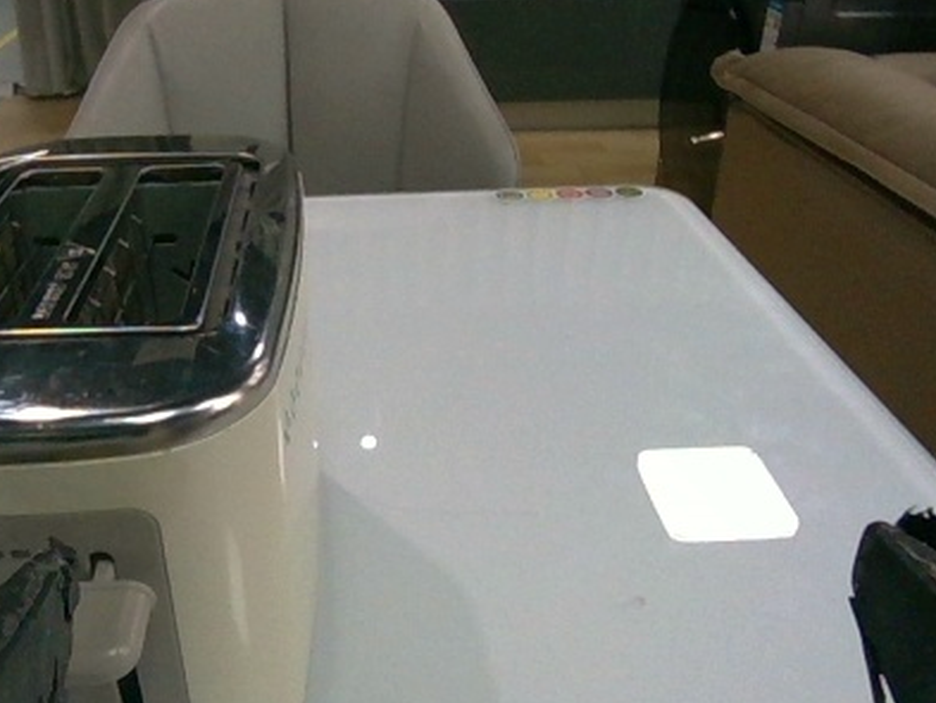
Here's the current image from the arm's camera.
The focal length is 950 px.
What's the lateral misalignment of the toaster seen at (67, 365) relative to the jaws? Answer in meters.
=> left by 0.088 meters
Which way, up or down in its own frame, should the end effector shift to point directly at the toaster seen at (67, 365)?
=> down
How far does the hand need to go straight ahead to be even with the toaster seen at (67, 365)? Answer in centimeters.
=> 15.4 centimeters
